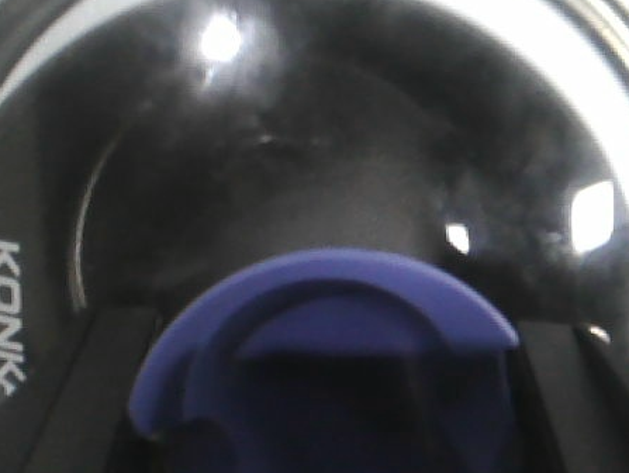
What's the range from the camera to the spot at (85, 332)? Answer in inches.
4.1 inches.

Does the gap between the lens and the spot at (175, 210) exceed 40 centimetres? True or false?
False.

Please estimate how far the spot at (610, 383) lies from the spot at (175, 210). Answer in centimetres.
13.5 centimetres.

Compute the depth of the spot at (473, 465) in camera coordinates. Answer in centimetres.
9.8 centimetres.

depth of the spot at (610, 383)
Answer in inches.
3.7 inches.

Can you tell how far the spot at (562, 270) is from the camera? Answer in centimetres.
21.1 centimetres.

